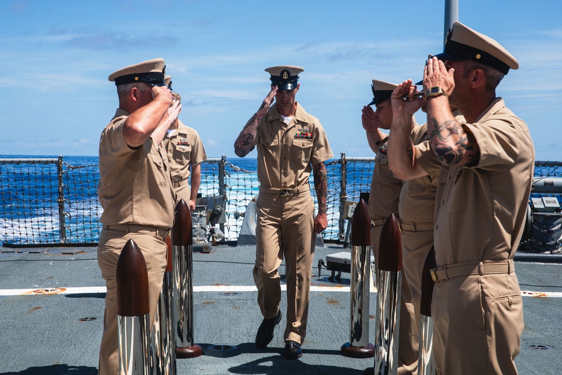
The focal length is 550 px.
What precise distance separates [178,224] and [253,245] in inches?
189

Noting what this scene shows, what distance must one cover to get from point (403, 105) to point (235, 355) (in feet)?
8.78

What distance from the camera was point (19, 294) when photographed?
6203 mm

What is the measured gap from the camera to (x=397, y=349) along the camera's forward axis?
3656mm

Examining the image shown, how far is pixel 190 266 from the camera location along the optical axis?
4.45 meters

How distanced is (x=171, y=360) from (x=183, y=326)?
71cm

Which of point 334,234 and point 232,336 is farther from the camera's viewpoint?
point 334,234

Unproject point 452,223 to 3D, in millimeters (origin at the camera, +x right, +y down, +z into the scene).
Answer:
(786, 165, 2521)

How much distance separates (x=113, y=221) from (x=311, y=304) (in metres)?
3.19

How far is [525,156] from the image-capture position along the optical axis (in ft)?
8.00

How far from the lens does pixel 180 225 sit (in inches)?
168

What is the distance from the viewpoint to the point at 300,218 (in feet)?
16.2

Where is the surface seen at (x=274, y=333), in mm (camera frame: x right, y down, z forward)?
(-60, 1360, 5129)

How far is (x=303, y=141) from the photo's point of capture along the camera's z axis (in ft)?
16.5

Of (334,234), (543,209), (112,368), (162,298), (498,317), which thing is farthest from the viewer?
(334,234)

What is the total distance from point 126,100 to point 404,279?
7.55 feet

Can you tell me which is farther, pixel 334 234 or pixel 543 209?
pixel 334 234

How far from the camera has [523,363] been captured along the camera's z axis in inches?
171

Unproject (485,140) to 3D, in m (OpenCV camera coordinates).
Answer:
(0.86, -0.20, 2.31)

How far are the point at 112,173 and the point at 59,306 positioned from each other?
316 cm

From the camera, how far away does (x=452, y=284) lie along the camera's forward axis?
8.18 feet

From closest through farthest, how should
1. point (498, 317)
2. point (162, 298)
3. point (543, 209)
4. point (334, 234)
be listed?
1. point (498, 317)
2. point (162, 298)
3. point (543, 209)
4. point (334, 234)

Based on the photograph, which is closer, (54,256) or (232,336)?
(232,336)
